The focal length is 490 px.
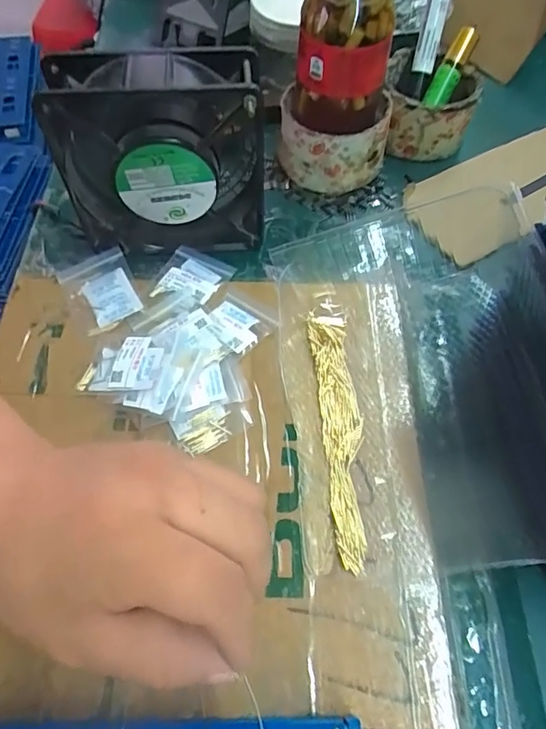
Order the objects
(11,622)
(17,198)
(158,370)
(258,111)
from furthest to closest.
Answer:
1. (17,198)
2. (158,370)
3. (258,111)
4. (11,622)

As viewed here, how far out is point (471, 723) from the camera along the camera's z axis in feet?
0.709

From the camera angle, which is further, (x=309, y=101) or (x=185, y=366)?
(x=309, y=101)

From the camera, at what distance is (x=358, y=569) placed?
245 millimetres

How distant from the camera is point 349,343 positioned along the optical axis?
0.305 meters

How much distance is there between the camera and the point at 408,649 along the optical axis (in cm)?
22.9

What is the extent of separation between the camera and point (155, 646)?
176 mm

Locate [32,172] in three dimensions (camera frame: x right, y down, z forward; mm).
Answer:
(-274, -219, 560)

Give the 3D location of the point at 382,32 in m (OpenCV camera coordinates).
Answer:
(0.068, -0.205, 0.303)

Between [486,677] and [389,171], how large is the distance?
13.61 inches

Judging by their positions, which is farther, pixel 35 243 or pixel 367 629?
pixel 35 243

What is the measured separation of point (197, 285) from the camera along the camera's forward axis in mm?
328

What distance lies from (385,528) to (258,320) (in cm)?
14.4

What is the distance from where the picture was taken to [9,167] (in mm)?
562

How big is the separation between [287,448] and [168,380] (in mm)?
78

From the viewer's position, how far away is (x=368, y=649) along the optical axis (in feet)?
0.752

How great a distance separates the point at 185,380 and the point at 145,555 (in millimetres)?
134

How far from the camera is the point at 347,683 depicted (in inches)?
8.79

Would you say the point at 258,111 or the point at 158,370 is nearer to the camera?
the point at 258,111

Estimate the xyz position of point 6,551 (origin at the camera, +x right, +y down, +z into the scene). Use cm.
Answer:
(-9.2, 6.5, 17.0)

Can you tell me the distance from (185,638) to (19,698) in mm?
107

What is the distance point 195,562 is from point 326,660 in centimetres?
11.0

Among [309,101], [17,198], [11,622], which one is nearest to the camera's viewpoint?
[11,622]
